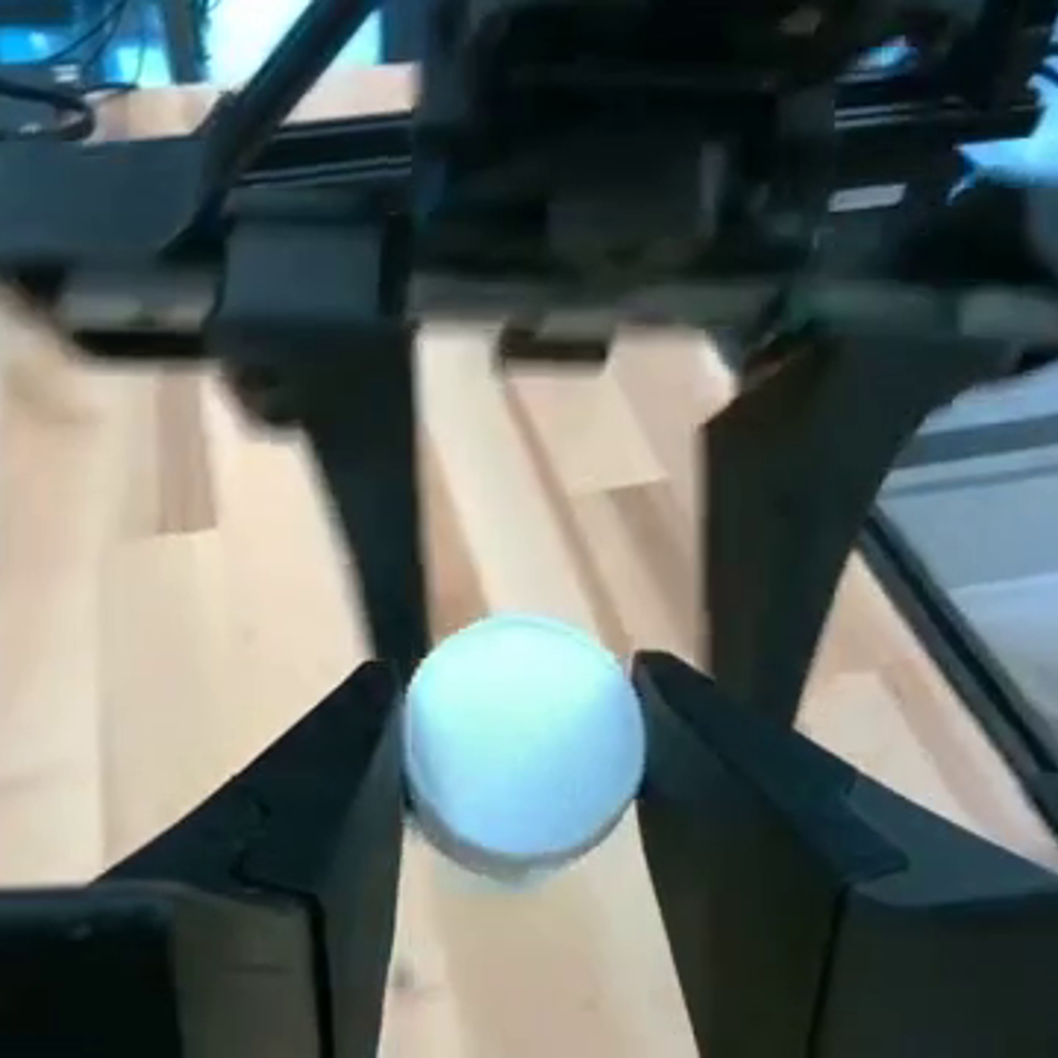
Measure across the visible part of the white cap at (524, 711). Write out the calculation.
Real size ≈ 2.7 cm
Endpoints: (524, 615), (524, 880)
Apparent size = 880 - 615 = 265 px
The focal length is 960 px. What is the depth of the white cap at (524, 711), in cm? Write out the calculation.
Depth = focal length * real size / apparent size = 960 * 2.7 / 265 = 9.8 cm
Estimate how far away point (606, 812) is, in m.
0.093
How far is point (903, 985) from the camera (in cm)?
5.2
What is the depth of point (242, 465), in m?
0.387
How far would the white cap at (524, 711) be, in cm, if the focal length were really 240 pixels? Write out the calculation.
Depth = focal length * real size / apparent size = 240 * 2.7 / 265 = 2.4 cm
